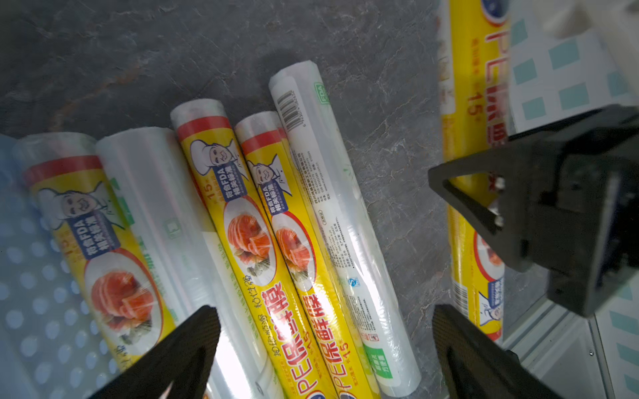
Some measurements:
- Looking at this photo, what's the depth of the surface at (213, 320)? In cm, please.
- About 9.7 cm from the camera.
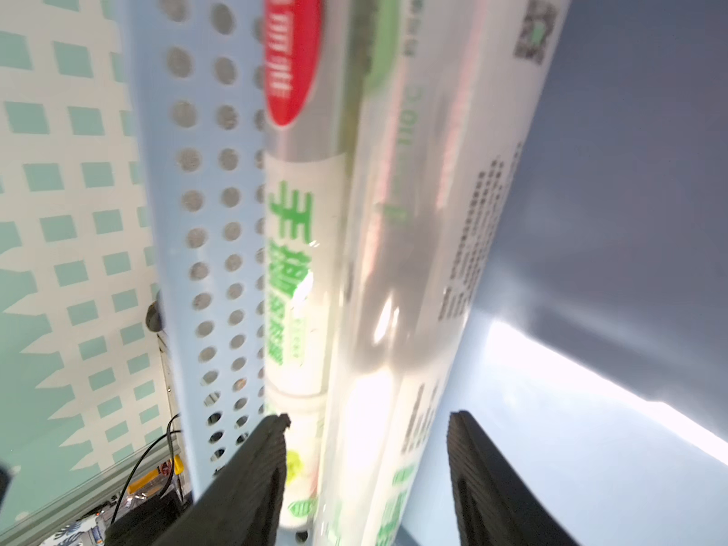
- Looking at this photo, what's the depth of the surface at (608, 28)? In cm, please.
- About 7.6 cm from the camera.
